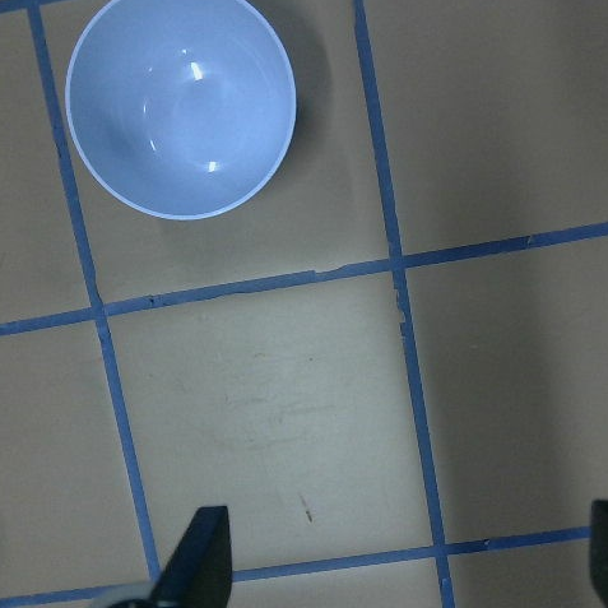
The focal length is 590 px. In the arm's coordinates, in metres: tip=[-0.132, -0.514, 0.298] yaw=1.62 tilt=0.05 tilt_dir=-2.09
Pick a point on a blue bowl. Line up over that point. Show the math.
Blue bowl: pixel (180, 84)
Where the gripper would land: (395, 343)
Error right in the picture ~ -0.154 m
Error up in the picture ~ 0.198 m
Picture right, in the arm's axes = (cos(yaw), sin(yaw)) = (cos(1.62), sin(1.62)) = (-0.049, 0.999)
Picture up, in the arm's axes = (-sin(yaw), cos(yaw)) = (-0.999, -0.049)
Move = error right * picture right + error up * picture up = -0.154 * (-0.049, 0.999) + 0.198 * (-0.999, -0.049) = (-0.190, -0.164) m
New position = tip + move = (-0.132, -0.514) + (-0.190, -0.164) = (-0.322, -0.678) m
Length of the move = sqrt((-0.190)**2 + (-0.164)**2) = 0.251 m
Lined up before the move (within 0.02 m)? 0.251 >= 0.02, so no
